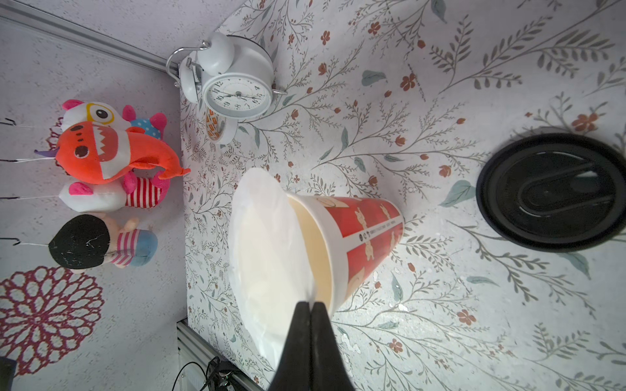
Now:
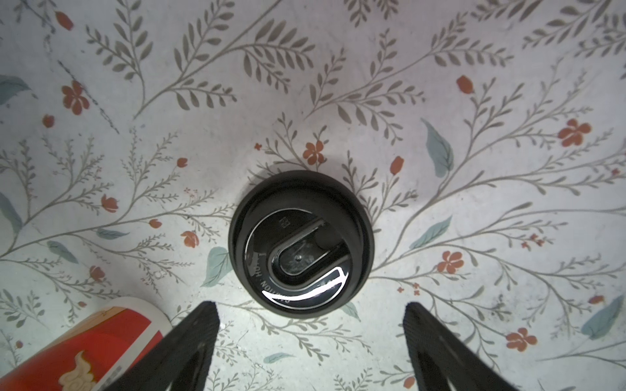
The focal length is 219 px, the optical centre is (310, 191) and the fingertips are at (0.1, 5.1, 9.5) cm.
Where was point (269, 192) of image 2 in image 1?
[530, 145]
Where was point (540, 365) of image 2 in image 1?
out of view
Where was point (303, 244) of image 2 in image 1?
[557, 183]
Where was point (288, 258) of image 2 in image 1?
[537, 192]
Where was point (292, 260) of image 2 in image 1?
[540, 194]
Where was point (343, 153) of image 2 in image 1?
[620, 124]
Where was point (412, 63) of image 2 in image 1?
out of view
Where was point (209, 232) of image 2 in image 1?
[461, 168]
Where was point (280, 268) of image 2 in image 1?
[526, 198]
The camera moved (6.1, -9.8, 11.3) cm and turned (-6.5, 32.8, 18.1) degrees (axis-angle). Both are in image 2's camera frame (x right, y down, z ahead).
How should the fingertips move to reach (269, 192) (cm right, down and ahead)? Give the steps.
In image 1: (530, 145)
Lens distortion: small
With the camera's turn undone = (530, 145) rotated by (6.5, -32.8, -18.1) degrees = (342, 100)
Parallax in y = 100 - 192 = -92 px
Pixels from centre = 100 - 191 = -91 px
Depth = (focal length × move down - pixels from centre × move ahead) / parallax = (219 × (-9.8) - (-91) × 11.3) / (-92) = (-2146.2 - (-1028.3)) / (-92) = -1117.9 / (-92) = 12.2 cm
Right of the camera = (x - centre x) × depth / focal length = (269 - 310) × 12.2 / 219 = -2.3 cm
Down from the camera = (y - centre y) × depth / focal length = (192 - 191) × 12.2 / 219 = 0.1 cm
Offset = (right, down, depth) - fingertips = (-2.3, 0.1, 12.2) - (0.1, 5.1, 9.5) = (-2.4, -5.0, 2.7) cm
If I closed now, would that point be between the fingertips? no
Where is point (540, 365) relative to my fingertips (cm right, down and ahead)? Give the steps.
In image 1: out of view, so can't triangulate
Depth ≈ 15.4 cm
Right of the camera ≈ 16.2 cm
Down from the camera ≈ 11.5 cm
Offset = (right, down, depth) - fingertips = (16.2, 11.5, 15.4) - (0.1, 5.1, 9.5) = (16.1, 6.4, 5.9) cm
If I closed now, would that point be between the fingertips? no
